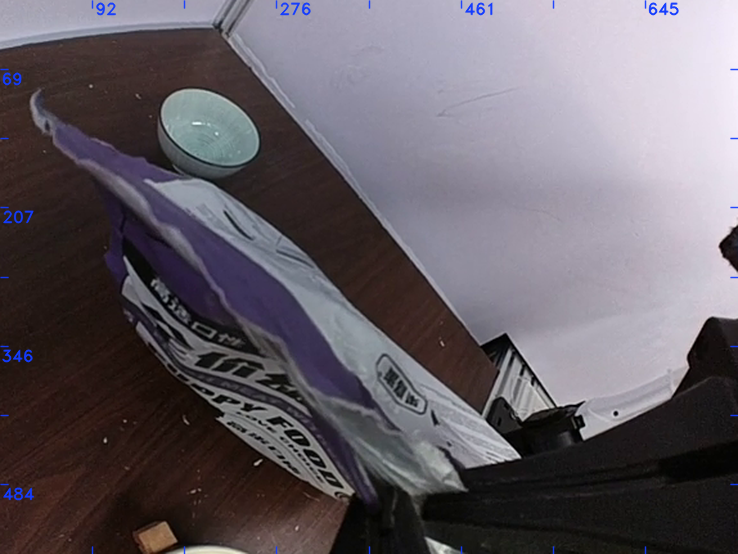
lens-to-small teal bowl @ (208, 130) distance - 0.433 m
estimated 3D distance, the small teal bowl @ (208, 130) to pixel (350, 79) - 0.263 m
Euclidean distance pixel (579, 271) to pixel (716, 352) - 0.527 m
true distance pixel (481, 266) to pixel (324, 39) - 0.423 m
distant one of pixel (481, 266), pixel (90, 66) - pixel (481, 266)
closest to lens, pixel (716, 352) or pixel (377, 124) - pixel (716, 352)
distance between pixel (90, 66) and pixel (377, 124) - 0.405 m
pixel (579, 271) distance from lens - 0.572 m
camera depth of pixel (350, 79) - 0.604 m
